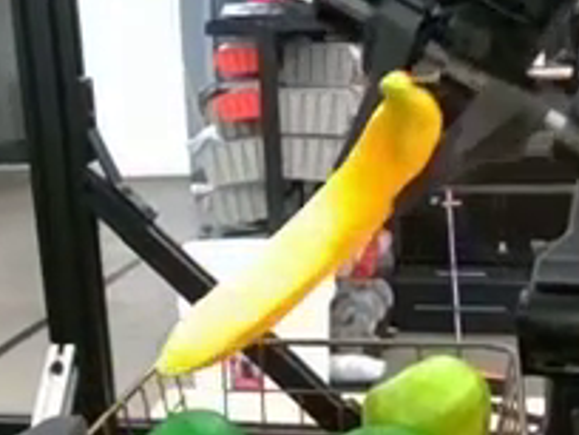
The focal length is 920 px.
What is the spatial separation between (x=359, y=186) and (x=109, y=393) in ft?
1.068

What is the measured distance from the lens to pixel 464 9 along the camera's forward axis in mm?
428

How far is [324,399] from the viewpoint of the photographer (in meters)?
0.635

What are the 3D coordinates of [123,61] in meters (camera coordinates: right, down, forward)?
(-0.935, -0.867, 5.195)

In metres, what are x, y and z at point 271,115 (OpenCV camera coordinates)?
(-0.052, -0.273, 2.520)

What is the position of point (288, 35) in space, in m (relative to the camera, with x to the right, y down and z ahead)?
(-0.006, -0.482, 2.505)

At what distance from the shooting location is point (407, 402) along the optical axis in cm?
50.2

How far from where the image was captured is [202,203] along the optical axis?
8.960 feet

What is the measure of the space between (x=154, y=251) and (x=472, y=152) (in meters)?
0.261

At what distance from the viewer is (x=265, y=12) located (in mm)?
2459

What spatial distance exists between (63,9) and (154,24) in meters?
4.689

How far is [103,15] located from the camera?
203.30 inches

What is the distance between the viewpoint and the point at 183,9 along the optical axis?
5175 mm

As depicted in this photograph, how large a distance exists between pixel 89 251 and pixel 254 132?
1.938 meters

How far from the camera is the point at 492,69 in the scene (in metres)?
0.433

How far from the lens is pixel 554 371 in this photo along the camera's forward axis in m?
0.617
